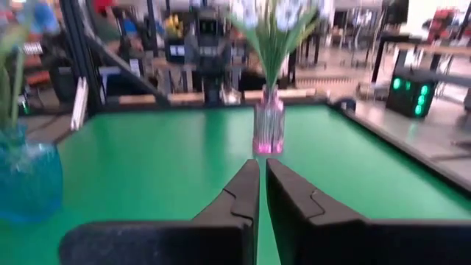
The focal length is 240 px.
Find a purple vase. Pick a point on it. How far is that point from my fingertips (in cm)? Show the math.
Where the fingertips would meet: pixel (257, 171), depth ≈ 10.9 cm
Purple vase: pixel (268, 113), depth ≈ 45.4 cm
Forward = object depth - fingertip depth = 45.4 - 10.9 = 34.5 cm
Right of the fingertips ≈ 5.5 cm
Down from the fingertips ≈ -5.1 cm
Total distance = √(forward² + right² + down²) = √(34.5² + 5.5² + (-5.1)²) = 35.3 cm
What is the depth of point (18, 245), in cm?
29.3
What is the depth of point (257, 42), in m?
0.41
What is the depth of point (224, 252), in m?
0.04
